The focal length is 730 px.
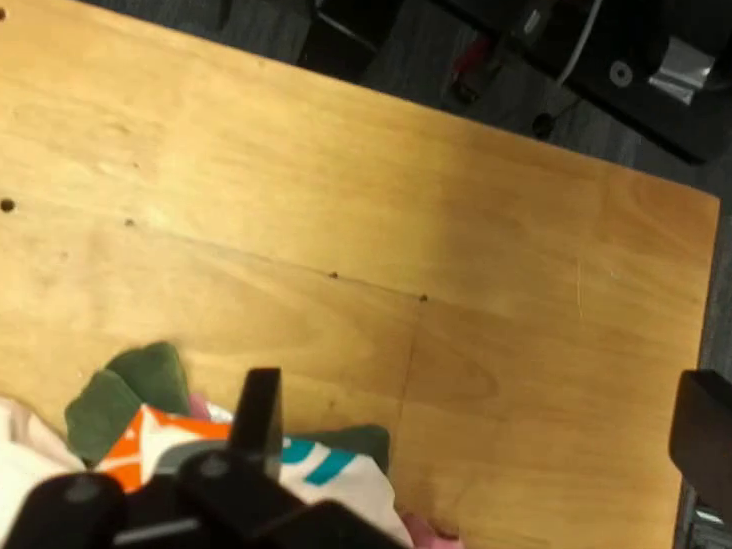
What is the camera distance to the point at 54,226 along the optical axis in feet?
1.570

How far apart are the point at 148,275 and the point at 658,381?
0.389 metres

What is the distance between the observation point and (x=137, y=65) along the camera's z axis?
0.509 meters

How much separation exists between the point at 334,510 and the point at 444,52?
1570mm

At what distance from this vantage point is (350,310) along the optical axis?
1.704 feet

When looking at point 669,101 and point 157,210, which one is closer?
point 157,210

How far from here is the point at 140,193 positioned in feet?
1.628

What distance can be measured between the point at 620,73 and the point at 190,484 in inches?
22.09

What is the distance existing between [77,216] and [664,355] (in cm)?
44.5

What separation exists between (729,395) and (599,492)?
0.435m

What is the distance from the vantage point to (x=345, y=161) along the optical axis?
536mm

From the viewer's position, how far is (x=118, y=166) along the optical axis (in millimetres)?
495

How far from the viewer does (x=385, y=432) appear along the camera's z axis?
0.508 m

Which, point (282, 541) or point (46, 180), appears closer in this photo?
point (282, 541)

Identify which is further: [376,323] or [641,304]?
[641,304]

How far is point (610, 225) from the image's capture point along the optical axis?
0.582m

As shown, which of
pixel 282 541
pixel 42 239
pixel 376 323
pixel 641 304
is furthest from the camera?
pixel 641 304

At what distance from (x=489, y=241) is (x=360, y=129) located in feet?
0.418

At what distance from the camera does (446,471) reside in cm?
51.7

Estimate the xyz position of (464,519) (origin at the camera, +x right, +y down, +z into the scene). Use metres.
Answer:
(0.069, 0.173, 0.515)

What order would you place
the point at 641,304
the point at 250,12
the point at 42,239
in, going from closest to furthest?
the point at 42,239 < the point at 641,304 < the point at 250,12

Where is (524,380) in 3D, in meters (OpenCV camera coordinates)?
(0.117, 0.079, 0.544)

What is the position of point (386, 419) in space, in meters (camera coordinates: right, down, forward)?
(0.014, 0.102, 0.513)
